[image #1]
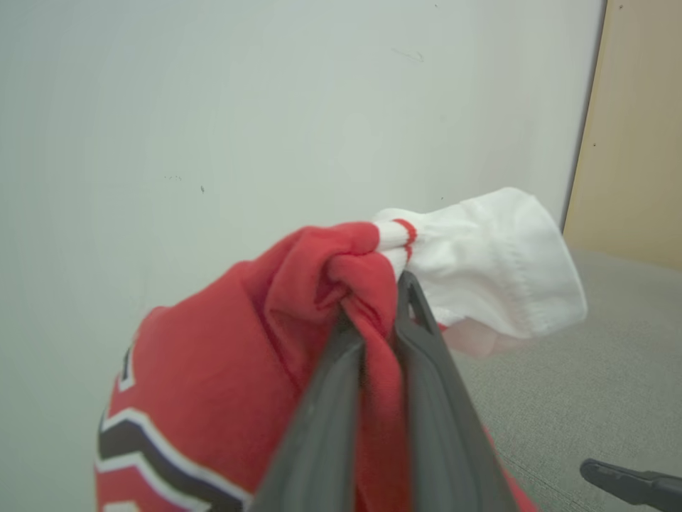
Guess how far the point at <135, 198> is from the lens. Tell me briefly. Maybe 466 mm.
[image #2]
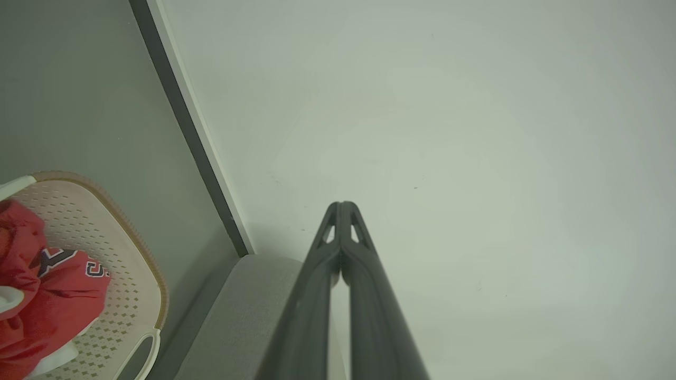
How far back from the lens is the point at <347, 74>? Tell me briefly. Maybe 544 mm.
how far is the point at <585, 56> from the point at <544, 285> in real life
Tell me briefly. It's about 679 mm.
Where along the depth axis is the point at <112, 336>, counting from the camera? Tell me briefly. Roughly 393 mm.
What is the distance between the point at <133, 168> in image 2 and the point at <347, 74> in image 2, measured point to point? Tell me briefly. It comes to 501 mm.
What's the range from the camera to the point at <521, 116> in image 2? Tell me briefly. Estimated at 570 mm.
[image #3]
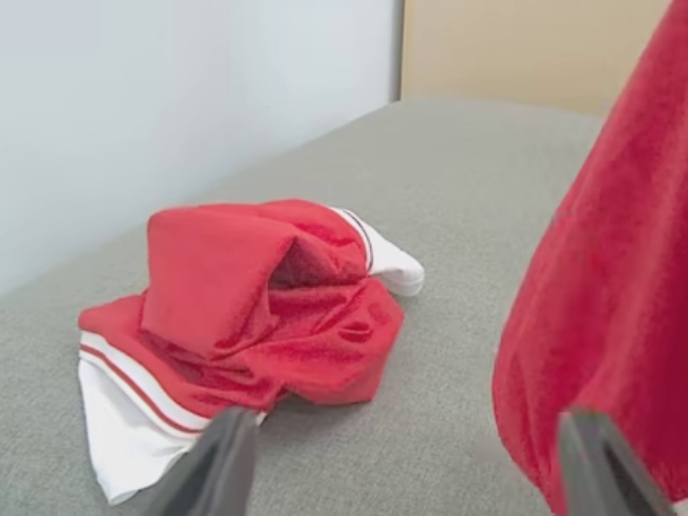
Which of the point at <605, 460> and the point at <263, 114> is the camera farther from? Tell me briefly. The point at <263, 114> is farther.
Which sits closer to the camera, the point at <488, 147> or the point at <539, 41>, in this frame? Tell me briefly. That would be the point at <488, 147>.
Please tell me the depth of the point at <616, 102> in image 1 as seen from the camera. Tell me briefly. I'd say 1115 mm.
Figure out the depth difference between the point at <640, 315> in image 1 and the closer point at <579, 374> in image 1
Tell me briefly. Approximately 157 mm.
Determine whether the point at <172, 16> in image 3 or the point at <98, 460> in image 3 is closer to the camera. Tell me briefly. It's the point at <98, 460> in image 3.
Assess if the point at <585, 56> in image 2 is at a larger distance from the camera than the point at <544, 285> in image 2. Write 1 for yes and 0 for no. 0
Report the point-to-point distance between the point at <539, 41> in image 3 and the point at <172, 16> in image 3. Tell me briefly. About 704 mm apart.
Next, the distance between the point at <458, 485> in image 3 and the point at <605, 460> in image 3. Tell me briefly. I get 282 mm.
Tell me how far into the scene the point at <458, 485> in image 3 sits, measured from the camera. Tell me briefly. The point at <458, 485> in image 3 sits about 367 mm away.
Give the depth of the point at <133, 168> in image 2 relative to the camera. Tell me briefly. 527 mm.
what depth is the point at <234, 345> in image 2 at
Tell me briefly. Roughly 542 mm from the viewpoint.
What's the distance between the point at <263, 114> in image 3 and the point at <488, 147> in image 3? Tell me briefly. Around 348 mm.
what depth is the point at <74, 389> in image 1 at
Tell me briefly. I'd estimate 466 mm.
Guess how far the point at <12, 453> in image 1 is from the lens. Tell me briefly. I'd estimate 434 mm.
